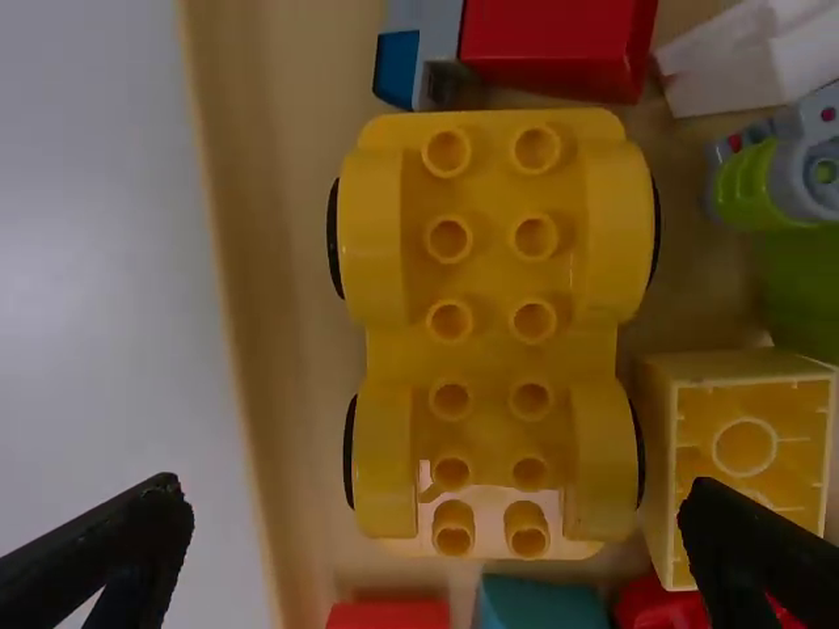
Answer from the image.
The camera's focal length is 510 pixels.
Sweeping upward from the bottom border of the picture, would the yellow block at <496, 229> be reached after the red block at <572, 49>? -> no
If the image were rotated 180 degrees, which side would the tan tray at <281, 68> be on, left or right? -> right
Which of the red block at <572, 49> or the yellow block at <496, 229> leaves more empty space between itself and the top of the image? -> the yellow block
If the robot turned its wrist camera as little as possible so that the red block at <572, 49> just slipped out of view, would it turn right or left? -> left
